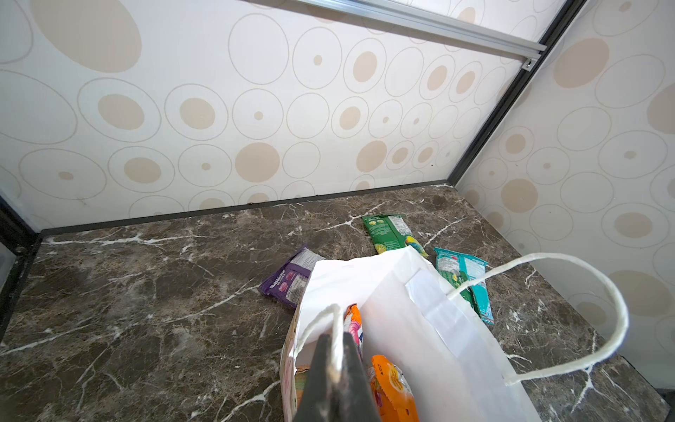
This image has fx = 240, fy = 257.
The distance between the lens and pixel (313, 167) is 65.3cm.
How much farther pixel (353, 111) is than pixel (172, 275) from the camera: 14.1cm.
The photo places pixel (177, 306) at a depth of 41.0cm.
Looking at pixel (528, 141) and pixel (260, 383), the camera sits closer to pixel (260, 383).
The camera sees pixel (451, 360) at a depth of 24.0cm.
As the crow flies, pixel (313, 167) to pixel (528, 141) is 67.6cm.
